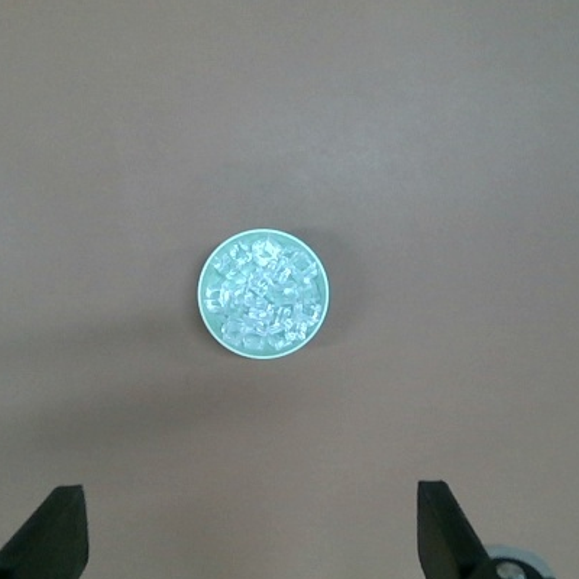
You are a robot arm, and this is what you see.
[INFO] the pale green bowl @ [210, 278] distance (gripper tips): 428 millimeters.
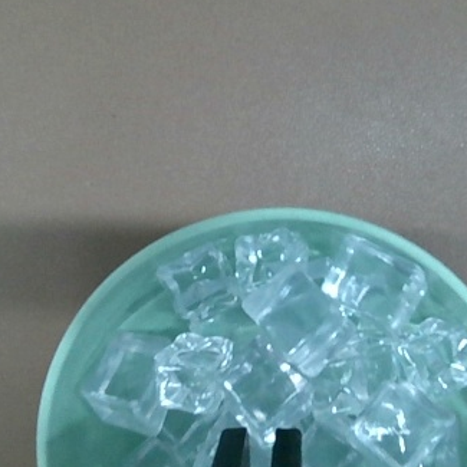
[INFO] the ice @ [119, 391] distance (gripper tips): 48 millimeters.
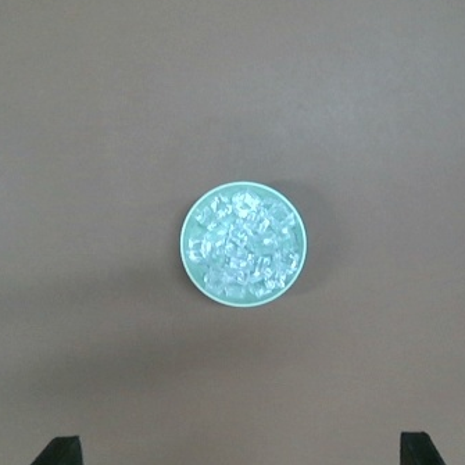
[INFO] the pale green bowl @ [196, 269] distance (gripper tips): 423 millimeters.
